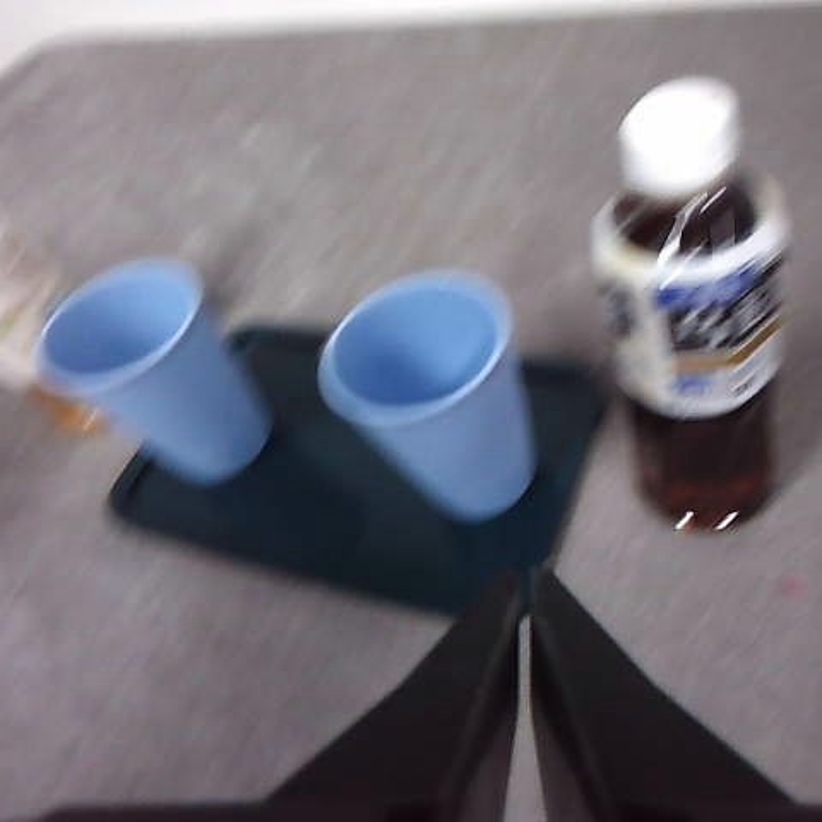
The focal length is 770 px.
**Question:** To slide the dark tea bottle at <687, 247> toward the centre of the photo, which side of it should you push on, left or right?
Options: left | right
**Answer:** right

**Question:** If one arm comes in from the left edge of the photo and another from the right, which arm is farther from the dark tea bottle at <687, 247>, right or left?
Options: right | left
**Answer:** left

